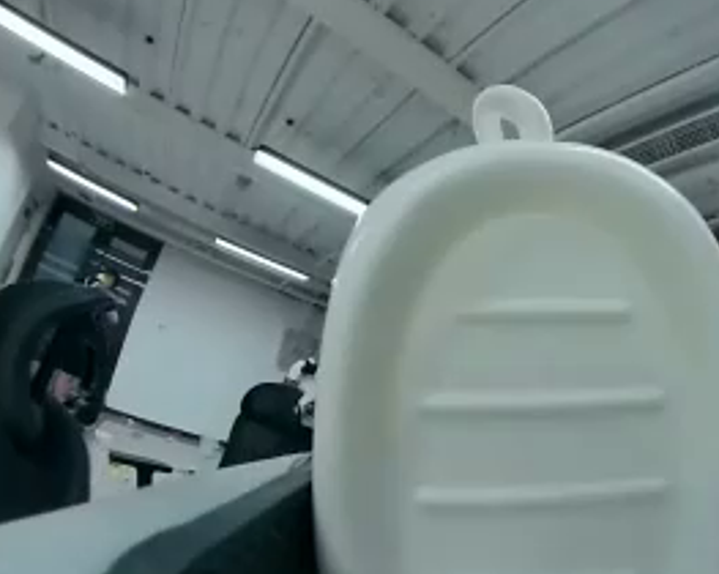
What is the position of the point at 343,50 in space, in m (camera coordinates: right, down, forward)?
(-0.166, -1.295, 2.186)

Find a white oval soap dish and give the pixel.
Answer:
(537, 493)

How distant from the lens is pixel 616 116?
5.938 ft

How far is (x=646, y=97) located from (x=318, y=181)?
2096 millimetres

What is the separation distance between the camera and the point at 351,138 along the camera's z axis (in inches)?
116.13

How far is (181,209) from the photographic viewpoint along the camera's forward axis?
16.696 feet

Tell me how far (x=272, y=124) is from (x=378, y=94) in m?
1.048

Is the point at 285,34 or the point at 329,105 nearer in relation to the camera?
the point at 285,34

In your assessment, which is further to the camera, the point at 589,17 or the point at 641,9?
the point at 589,17

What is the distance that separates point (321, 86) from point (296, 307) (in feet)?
14.855

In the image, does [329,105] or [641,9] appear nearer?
[641,9]

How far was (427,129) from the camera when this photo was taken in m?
2.556

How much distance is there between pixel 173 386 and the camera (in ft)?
19.228

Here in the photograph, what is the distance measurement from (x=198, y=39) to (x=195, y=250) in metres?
3.741

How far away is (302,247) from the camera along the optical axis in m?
5.526

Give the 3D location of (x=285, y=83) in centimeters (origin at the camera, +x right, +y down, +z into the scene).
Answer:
(-54.1, -128.4, 263.6)

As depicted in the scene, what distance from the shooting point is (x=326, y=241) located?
16.659ft

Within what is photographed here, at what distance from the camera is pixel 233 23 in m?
2.274
